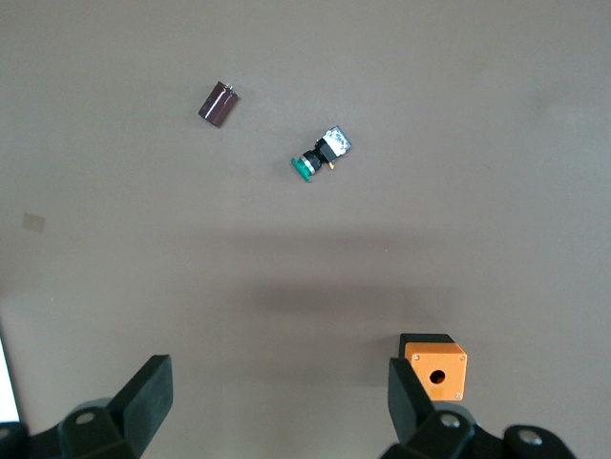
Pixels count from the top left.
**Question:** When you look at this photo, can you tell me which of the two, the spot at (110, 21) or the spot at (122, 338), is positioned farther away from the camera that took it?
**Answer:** The farther one is the spot at (122, 338).

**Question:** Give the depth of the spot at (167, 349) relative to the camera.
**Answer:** The camera is 56 cm from the spot at (167, 349).

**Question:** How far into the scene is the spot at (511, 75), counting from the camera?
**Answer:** That's 50 cm.

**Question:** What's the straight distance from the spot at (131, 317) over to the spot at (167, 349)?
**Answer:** Estimated: 7 cm.

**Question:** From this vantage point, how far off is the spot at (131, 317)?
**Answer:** Estimated at 55 cm.

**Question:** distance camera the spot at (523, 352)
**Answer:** Looks like 57 cm.

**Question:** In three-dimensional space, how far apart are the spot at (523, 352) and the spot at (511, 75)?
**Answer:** That's roughly 41 cm.

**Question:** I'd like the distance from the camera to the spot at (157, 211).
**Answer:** I'd say 53 cm.

